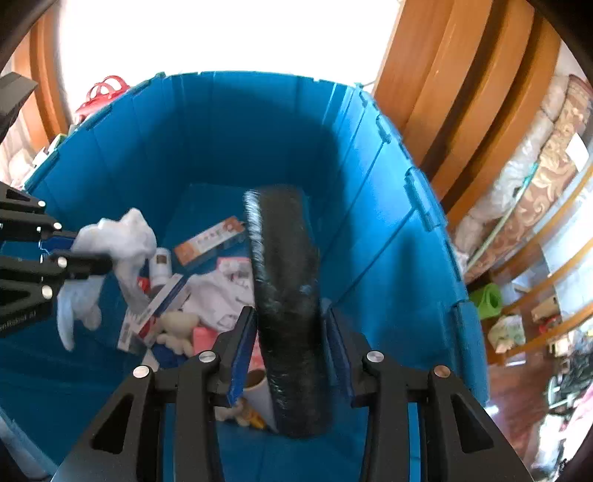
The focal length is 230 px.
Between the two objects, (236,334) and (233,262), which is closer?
(236,334)

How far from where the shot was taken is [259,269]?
11.4cm

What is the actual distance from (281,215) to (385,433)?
105mm

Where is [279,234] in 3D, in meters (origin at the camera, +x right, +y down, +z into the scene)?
(-0.008, -0.009, 0.114)

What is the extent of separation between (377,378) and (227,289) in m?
0.30

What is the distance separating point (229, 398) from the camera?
2.38 inches

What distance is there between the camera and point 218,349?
0.266 feet

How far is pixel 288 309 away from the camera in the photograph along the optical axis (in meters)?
0.11

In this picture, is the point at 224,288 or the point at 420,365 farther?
the point at 224,288

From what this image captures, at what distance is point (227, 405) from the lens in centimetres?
6.0

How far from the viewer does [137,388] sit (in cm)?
5.2

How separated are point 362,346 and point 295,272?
0.05 meters

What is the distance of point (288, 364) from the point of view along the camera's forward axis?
0.10 m

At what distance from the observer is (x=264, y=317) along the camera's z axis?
0.11m

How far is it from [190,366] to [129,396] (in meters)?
0.03

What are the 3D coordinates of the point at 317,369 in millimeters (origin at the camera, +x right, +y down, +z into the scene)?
(12, 61, 106)

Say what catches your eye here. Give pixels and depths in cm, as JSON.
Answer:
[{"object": "black brush", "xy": [285, 282], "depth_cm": 10.9}]

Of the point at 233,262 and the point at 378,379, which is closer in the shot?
the point at 378,379
